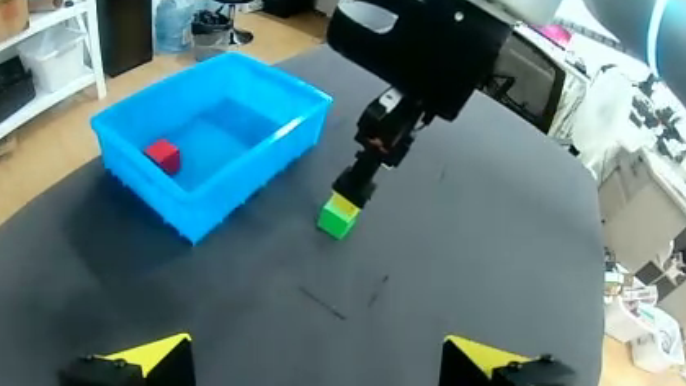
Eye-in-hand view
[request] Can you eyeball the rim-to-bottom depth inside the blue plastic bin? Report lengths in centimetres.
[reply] 6.7cm
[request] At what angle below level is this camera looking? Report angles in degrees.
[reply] 43°
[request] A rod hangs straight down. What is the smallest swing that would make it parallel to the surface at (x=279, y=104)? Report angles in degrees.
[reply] 2°
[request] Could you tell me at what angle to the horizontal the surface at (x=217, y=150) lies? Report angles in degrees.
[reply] 2°
